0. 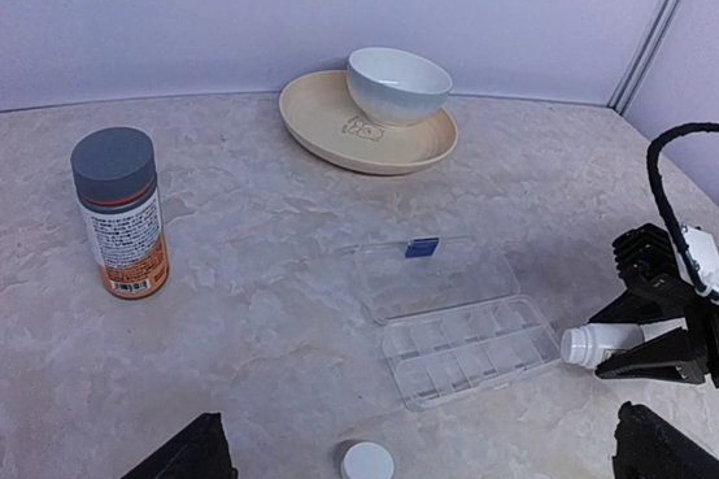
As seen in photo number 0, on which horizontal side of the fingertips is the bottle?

Left.

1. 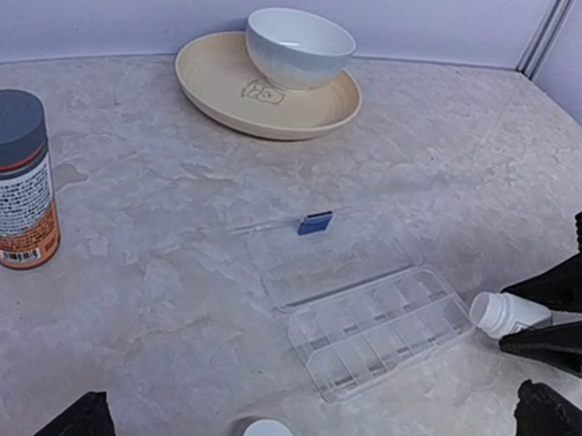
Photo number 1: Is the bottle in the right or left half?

Right.

